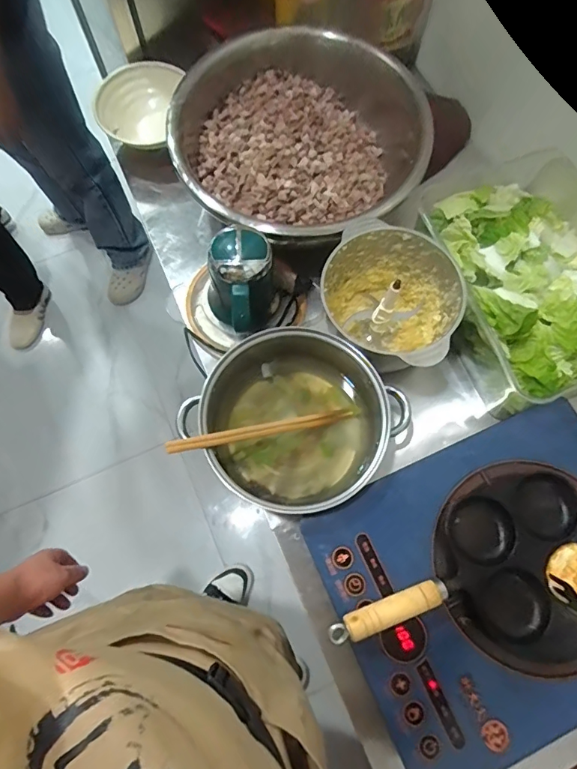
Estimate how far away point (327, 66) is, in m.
0.68
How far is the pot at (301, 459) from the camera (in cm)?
62.9
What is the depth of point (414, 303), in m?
0.61
